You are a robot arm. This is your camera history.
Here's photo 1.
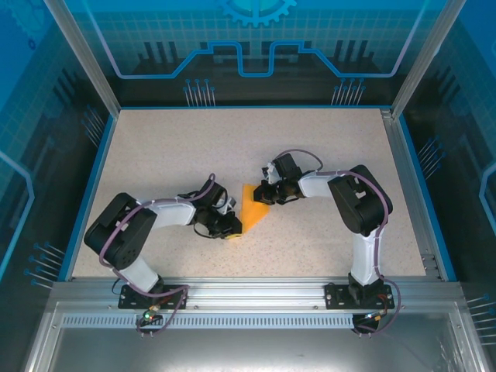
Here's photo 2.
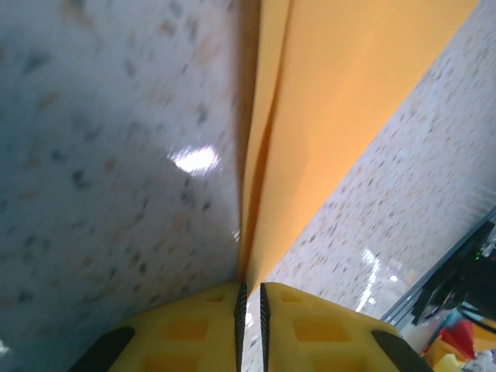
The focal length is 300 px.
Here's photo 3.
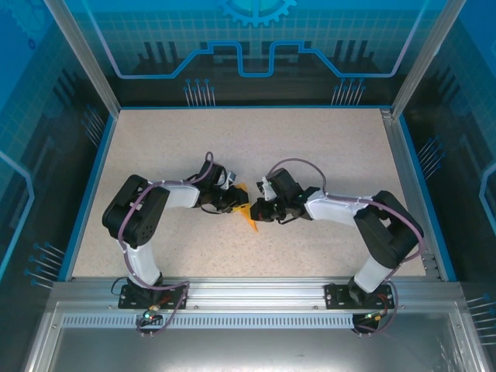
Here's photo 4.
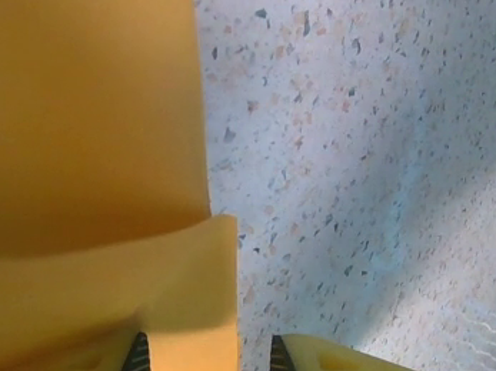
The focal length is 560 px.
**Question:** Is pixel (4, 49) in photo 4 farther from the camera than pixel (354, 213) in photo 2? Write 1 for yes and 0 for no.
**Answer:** 0

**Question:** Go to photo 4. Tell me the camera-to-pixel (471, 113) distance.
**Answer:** 8.0 in

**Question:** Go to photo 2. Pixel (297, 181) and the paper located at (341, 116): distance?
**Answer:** 0.9 in

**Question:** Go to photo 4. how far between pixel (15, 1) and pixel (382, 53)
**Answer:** 3.8 in

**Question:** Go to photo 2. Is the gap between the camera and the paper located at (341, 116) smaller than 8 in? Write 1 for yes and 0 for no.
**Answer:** 1

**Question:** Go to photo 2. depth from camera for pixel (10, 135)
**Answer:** 1.6 in

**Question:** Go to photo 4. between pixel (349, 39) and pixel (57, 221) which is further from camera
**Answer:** pixel (349, 39)

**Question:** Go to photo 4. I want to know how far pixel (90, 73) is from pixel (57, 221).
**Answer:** 0.8 in

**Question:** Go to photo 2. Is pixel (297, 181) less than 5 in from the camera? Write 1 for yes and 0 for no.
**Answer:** 1

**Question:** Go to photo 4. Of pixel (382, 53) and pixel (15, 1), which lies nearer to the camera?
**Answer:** pixel (15, 1)

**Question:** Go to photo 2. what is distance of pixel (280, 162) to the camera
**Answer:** 3.1 in

